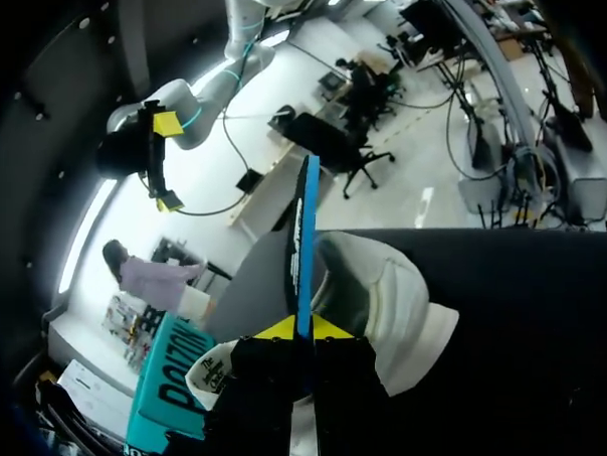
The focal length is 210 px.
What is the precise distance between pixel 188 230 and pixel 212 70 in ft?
7.801

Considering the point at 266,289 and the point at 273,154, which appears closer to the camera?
the point at 266,289

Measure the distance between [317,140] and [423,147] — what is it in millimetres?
974

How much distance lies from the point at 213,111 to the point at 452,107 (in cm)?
234.7

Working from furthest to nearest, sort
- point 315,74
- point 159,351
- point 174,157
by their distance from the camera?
point 315,74 > point 174,157 > point 159,351

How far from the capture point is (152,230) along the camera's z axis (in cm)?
227.0

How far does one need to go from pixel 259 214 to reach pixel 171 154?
5.189ft

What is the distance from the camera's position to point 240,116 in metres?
2.612

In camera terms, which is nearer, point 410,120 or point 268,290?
point 268,290

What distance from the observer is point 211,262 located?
263.0 cm

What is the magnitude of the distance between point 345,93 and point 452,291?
3.885 meters

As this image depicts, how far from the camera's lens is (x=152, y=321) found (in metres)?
1.986

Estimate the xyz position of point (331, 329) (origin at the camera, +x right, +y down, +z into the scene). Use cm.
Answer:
(1.3, 4.8, 9.2)

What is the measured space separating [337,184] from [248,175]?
3.666 ft

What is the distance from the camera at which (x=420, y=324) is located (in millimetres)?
114

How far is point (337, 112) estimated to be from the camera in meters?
3.173

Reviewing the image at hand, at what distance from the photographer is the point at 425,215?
1172 mm

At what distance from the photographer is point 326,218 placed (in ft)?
7.385

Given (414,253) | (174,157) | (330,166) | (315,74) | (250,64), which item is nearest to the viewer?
(414,253)

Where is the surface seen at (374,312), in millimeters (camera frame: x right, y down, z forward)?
(40, 47, 109)

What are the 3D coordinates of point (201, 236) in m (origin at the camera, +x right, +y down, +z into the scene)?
(-1.344, 0.097, 2.574)

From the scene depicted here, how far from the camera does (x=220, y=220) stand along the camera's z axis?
2.684 m

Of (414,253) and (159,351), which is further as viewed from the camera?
(159,351)
